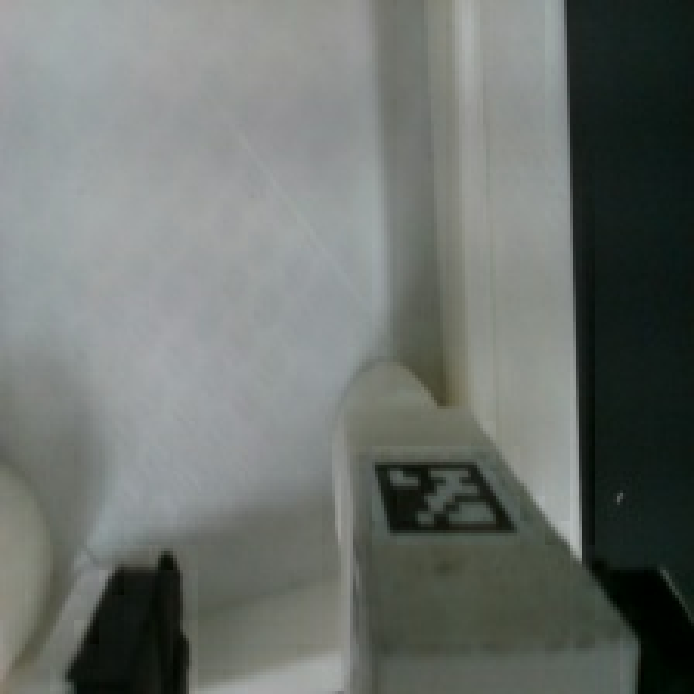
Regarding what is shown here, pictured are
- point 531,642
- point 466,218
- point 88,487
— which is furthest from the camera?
point 88,487

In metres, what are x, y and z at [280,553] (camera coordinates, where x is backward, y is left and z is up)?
(-0.147, 0.021, -0.036)

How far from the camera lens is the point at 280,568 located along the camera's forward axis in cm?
14.7

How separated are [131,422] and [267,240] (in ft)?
0.160

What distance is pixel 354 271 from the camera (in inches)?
5.61

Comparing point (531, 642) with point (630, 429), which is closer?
point (531, 642)

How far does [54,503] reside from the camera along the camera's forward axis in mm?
140

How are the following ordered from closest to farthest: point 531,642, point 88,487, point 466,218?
point 531,642 → point 466,218 → point 88,487

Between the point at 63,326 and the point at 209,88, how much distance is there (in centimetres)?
5.5

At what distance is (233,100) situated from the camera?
0.136 meters

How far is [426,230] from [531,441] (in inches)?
1.75

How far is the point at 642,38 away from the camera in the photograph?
14.6cm

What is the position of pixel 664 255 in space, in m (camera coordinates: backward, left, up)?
(-0.153, -0.097, 0.015)

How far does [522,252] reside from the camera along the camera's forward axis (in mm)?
120

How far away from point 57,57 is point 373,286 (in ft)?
0.303

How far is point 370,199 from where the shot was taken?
0.463ft

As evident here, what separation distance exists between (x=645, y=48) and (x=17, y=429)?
0.193 m

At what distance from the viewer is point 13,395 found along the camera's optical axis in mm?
137

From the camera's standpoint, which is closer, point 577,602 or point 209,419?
point 577,602

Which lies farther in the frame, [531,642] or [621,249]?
[621,249]

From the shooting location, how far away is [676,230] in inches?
6.00

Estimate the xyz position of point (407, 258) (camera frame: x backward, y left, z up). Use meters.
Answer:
(-0.143, -0.016, 0.014)
